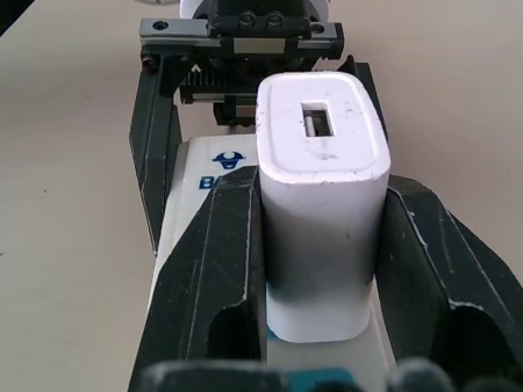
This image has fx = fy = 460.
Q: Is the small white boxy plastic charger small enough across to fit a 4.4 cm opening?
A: yes
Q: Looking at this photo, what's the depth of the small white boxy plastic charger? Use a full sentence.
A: The camera is separated from the small white boxy plastic charger by 7.9 cm.
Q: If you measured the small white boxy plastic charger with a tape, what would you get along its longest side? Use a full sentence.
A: Lengthwise, the small white boxy plastic charger comes in at around 5.8 cm.
